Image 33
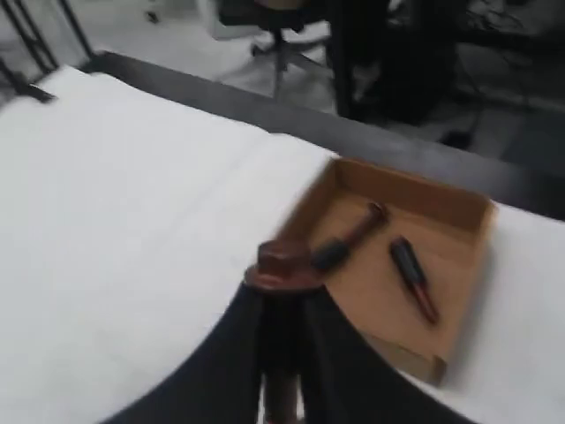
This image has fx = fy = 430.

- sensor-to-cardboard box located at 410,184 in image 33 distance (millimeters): 404
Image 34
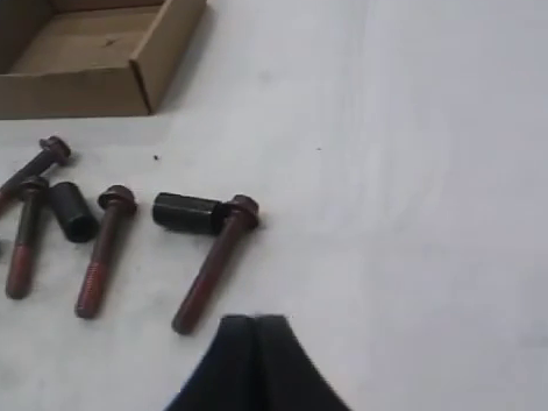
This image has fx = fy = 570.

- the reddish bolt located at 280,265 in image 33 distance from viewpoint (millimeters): 105
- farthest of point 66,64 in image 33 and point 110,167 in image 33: point 66,64 in image 33
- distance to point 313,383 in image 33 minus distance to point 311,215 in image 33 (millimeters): -322
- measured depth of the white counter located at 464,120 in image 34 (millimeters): 320
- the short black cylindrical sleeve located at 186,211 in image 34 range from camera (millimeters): 280
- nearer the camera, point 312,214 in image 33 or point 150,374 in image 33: point 150,374 in image 33
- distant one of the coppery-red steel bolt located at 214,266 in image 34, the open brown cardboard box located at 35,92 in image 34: open brown cardboard box
